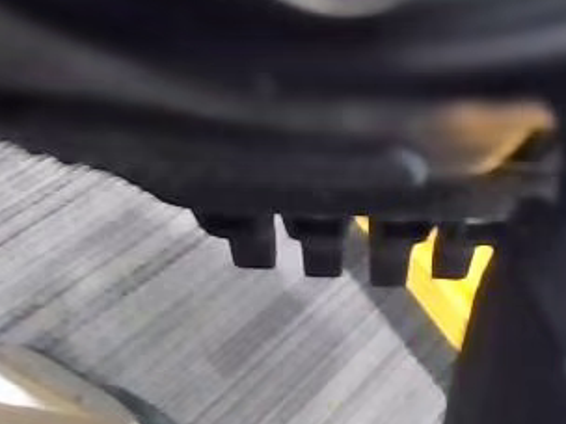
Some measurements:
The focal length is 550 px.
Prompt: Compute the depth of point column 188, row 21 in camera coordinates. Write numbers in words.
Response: five centimetres

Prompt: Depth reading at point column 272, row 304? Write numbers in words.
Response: sixty-three centimetres

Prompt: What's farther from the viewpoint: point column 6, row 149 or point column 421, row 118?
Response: point column 6, row 149

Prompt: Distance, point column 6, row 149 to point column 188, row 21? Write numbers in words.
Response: sixty-two centimetres

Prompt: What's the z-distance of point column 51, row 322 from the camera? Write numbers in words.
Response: fifty-six centimetres

